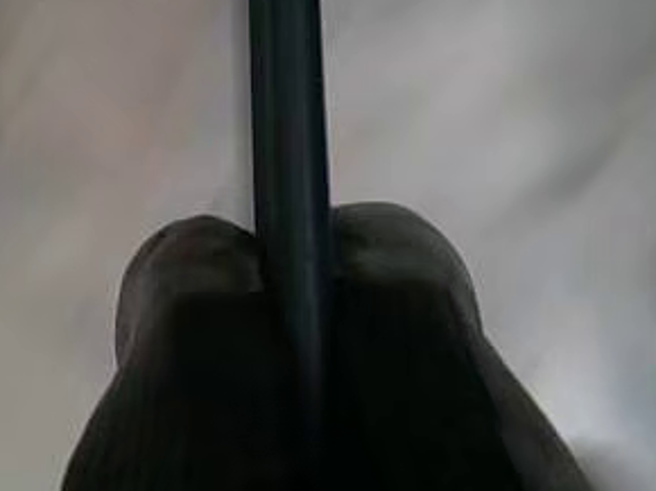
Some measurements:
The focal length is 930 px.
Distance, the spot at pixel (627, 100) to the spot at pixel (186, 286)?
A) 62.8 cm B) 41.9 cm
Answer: A) 62.8 cm
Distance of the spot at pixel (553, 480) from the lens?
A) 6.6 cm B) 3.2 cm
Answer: A) 6.6 cm
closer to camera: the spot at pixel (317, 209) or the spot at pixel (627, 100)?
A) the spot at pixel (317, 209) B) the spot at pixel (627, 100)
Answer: A) the spot at pixel (317, 209)
